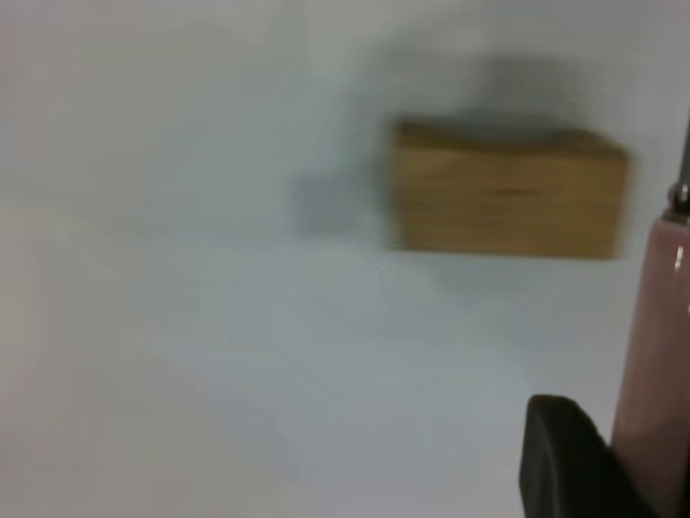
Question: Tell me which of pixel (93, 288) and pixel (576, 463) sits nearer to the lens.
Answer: pixel (576, 463)

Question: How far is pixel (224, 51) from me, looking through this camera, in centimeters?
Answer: 22.4 cm

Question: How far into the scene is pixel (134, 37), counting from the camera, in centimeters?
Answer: 22.3 cm

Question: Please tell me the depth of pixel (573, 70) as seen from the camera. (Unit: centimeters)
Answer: 22.2 cm

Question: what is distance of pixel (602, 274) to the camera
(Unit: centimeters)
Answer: 25.2 cm

